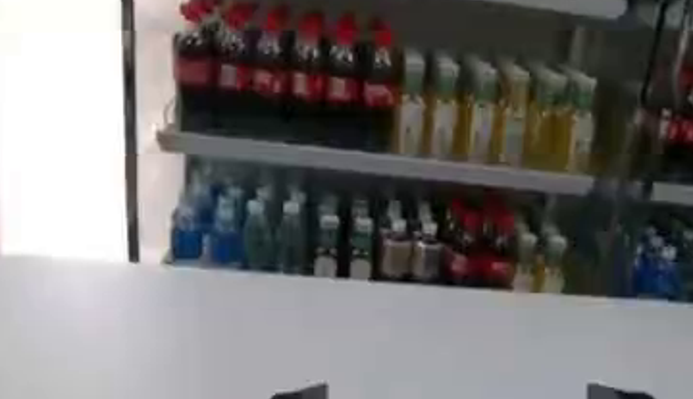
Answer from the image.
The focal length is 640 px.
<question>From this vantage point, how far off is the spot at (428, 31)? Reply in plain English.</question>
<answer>As far as I can tell, the spot at (428, 31) is 1.54m from the camera.</answer>
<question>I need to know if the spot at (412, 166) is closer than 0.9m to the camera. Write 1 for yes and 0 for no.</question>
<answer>0</answer>
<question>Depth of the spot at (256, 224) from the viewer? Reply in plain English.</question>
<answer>The distance between the camera and the spot at (256, 224) comes out to 1.30m.</answer>
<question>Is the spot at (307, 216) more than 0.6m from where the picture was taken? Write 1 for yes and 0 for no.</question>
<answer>1</answer>
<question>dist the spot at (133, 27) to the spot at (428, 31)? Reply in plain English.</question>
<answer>As the crow flies, the spot at (133, 27) to the spot at (428, 31) is 0.70m.</answer>
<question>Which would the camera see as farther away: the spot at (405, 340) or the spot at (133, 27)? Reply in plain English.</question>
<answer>When the spot at (405, 340) and the spot at (133, 27) are compared by camera distance, the farther is the spot at (133, 27).</answer>
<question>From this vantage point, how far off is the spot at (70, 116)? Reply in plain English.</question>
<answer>In this image, the depth of the spot at (70, 116) is roughly 1.88m.</answer>
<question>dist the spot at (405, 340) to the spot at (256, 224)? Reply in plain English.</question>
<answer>The distance from the spot at (405, 340) to the spot at (256, 224) is 0.87m.</answer>
